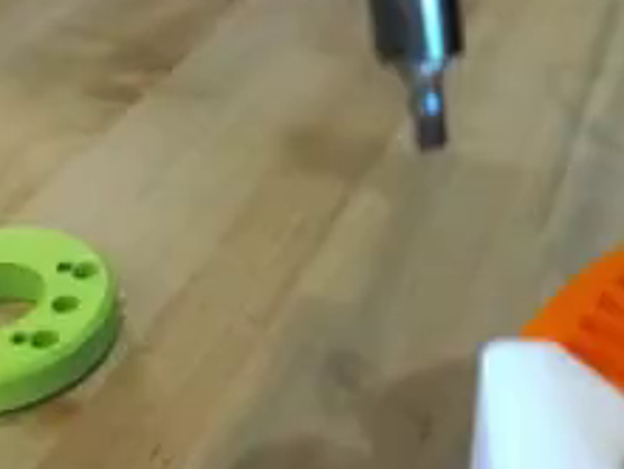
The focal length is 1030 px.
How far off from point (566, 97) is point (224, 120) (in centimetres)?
18.6

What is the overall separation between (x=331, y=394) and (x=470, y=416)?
0.052 m

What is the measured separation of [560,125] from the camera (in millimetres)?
532

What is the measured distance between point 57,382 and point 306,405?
0.090 meters

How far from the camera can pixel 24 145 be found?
526 millimetres

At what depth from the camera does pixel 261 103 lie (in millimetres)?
555

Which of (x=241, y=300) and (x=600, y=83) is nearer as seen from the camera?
(x=241, y=300)

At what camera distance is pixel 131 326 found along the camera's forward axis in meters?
0.419

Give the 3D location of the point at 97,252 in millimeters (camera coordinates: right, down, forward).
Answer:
(-91, 8, 457)

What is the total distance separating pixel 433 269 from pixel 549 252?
5.4 centimetres

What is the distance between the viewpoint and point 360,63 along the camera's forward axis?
0.588 m

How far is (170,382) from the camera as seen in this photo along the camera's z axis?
394 millimetres

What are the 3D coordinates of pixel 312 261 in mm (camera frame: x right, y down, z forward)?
(1, 12, 448)

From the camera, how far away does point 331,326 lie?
0.415m

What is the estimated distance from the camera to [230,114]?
54.5 centimetres

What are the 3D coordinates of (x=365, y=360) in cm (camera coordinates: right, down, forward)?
(2.1, 4.9, 40.0)

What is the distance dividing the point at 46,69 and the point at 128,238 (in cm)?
16.6

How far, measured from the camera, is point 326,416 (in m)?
0.377

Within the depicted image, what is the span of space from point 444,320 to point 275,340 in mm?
69
